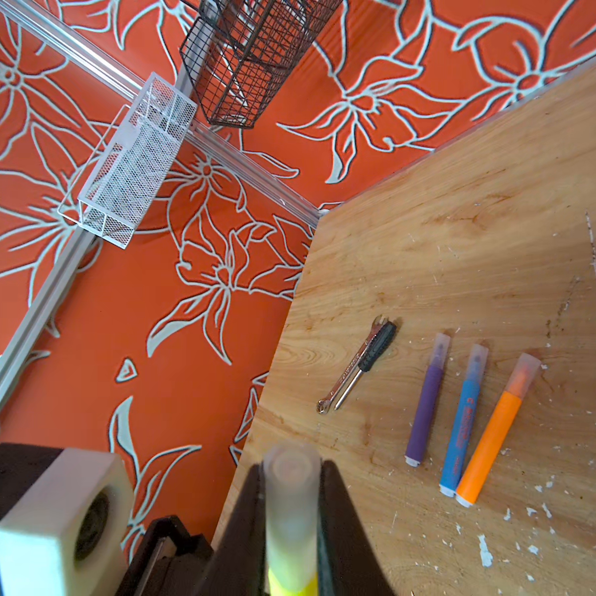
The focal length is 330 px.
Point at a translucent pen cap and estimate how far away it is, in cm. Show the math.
Position in the image: (527, 367)
Opposite edges: (513, 394), (532, 356)
Apparent size = √((532 - 513)² + (394 - 356)²) = 42 px
True size ≈ 3.5 cm
Depth = focal length × true size / apparent size = 330 × 3.5 / 42 = 27.5 cm
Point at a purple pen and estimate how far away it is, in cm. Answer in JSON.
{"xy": [441, 346], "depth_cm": 37.4}
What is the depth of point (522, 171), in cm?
39.1
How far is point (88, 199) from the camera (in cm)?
48.7
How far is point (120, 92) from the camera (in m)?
0.68
